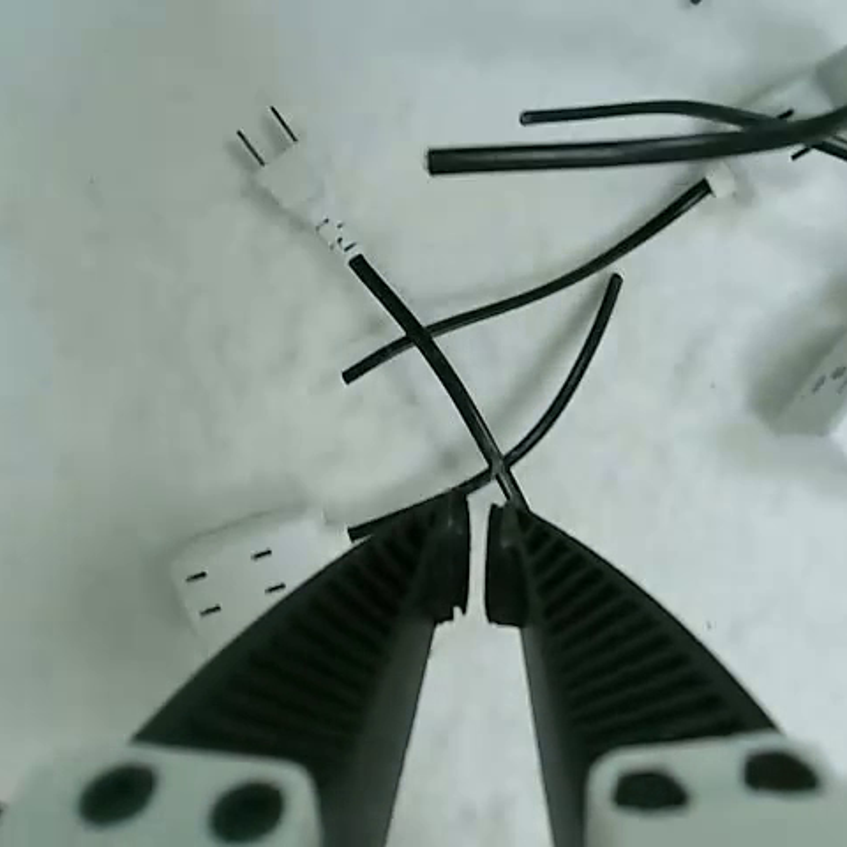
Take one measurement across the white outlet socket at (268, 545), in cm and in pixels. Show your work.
Actual size ≈ 5.3 cm
Opposite edges: (185, 610), (313, 510)
Size in pixels = √((313 − 185)² + (610 − 510)²) = 162 px
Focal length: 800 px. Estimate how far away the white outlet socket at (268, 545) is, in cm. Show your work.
Distance from the camera = focal length × actual size / size in pixels = 800 × 5.3 / 162 = 26.2 cm
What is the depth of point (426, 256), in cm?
26.3
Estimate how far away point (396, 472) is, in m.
0.270
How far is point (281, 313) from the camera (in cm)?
26.6
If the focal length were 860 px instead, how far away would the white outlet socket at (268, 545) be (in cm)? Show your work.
Distance from the camera = focal length × actual size / size in pixels = 860 × 5.3 / 162 = 28.1 cm
